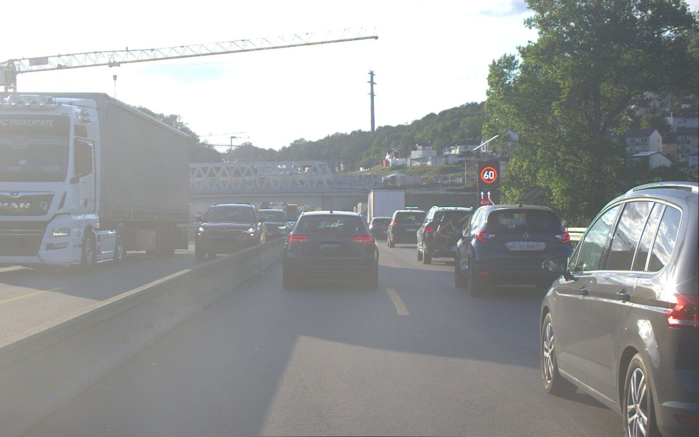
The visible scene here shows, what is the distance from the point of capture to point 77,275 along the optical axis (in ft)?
86.0

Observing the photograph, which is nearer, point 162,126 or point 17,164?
point 17,164

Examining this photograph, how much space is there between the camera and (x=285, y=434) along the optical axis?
810 centimetres

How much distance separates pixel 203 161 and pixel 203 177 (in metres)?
0.56

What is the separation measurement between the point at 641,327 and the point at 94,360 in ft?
15.6

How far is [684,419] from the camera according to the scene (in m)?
6.21

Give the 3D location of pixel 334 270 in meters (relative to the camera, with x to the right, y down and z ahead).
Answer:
(-0.21, 0.94, 20.95)

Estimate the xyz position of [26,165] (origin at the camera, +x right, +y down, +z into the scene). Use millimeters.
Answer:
(-7183, -1078, 27902)

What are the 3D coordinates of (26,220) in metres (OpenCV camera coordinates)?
(-6.90, 0.13, 26.81)

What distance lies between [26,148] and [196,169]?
13.3 metres

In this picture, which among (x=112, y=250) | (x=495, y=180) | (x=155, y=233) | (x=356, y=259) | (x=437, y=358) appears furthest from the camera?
(x=495, y=180)

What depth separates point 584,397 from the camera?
913cm

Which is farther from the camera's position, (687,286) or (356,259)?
(356,259)

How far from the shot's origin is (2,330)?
14611 millimetres

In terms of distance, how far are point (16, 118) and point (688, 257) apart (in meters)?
22.4

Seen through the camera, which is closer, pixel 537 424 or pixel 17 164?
pixel 537 424

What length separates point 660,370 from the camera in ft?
21.7

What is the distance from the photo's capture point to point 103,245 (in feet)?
91.0

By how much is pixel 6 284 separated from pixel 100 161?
4.61 meters

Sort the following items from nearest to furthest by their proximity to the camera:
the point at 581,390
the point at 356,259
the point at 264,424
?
the point at 264,424
the point at 581,390
the point at 356,259

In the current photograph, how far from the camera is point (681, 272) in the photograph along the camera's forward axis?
251 inches

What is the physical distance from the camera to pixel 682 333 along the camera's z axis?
6.35 m

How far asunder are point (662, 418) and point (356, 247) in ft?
47.9
